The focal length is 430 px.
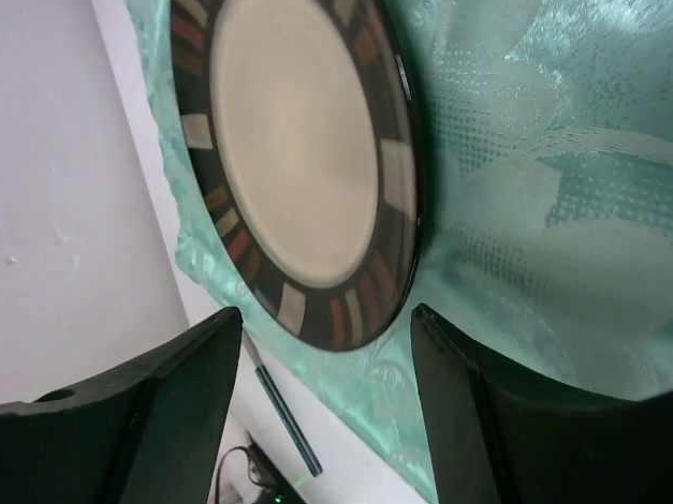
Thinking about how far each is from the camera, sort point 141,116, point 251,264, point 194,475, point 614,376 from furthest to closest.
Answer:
point 141,116
point 251,264
point 614,376
point 194,475

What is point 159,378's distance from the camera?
0.274 ft

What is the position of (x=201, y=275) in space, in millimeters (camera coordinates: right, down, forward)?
(-146, 25, 459)

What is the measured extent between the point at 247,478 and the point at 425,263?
2.079 ft

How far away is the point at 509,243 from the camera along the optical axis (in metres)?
0.14

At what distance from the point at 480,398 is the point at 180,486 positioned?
0.219 ft

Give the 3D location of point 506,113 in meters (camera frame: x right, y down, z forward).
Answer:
(0.050, -0.041, 0.124)

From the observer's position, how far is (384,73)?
14.7 cm

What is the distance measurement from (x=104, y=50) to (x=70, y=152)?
5.27 inches

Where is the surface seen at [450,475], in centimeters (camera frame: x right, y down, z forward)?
(2.6, 5.2, 9.6)

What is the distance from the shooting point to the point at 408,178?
0.15 m

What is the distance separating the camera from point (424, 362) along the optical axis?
12.4cm

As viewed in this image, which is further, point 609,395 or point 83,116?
point 83,116

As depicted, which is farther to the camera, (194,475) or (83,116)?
(83,116)

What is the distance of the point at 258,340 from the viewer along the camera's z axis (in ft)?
1.28

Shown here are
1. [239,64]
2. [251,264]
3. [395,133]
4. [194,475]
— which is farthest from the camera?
[251,264]

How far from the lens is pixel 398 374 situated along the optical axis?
22.2 centimetres

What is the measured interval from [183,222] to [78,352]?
30.3 centimetres

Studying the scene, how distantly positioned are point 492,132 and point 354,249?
0.09 meters

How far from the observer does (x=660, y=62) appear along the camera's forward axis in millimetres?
91

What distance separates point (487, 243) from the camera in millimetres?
145
